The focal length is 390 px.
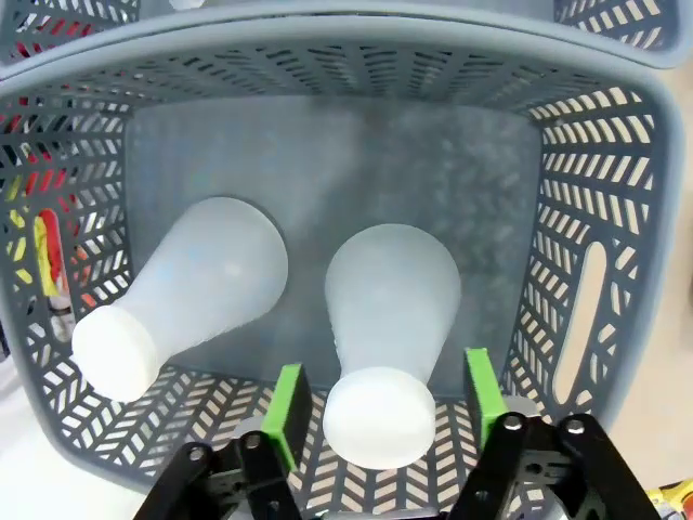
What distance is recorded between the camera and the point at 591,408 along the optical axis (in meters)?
0.143

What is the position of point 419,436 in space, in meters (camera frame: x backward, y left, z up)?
(-0.121, -0.023, -0.056)

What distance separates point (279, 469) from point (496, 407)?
0.223ft

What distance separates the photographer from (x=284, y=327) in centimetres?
27.2

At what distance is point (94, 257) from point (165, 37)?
0.183 meters

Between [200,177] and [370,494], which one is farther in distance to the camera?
[200,177]

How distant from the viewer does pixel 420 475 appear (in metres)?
0.207

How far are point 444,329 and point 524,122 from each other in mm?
134

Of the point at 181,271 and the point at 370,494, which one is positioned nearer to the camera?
the point at 181,271

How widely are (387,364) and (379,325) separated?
0.092 ft

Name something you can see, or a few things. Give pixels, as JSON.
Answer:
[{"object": "grey basket", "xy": [585, 326]}]

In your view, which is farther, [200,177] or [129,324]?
[200,177]

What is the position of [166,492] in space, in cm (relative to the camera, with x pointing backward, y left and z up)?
(-8.3, 4.8, -5.9)

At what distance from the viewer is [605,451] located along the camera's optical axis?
81 mm

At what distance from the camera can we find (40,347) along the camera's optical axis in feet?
0.596

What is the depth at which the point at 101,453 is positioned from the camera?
196 mm

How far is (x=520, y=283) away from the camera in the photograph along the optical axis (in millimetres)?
243

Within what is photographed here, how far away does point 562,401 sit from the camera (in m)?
0.273
